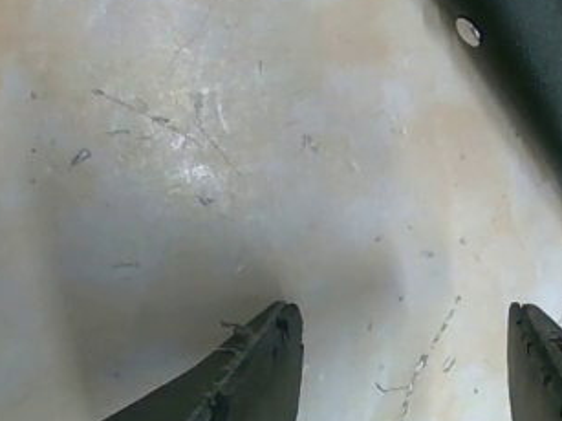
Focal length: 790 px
The photo places the spot at [528, 394] at a depth of 4.7 inches.
The photo places the spot at [207, 420] at a depth of 3.6 inches.
The photo places the spot at [132, 123] at a depth of 5.4 inches.
The photo places the spot at [216, 163] at a depth of 5.7 inches.
The photo places the spot at [537, 129] at a depth of 6.4 inches.
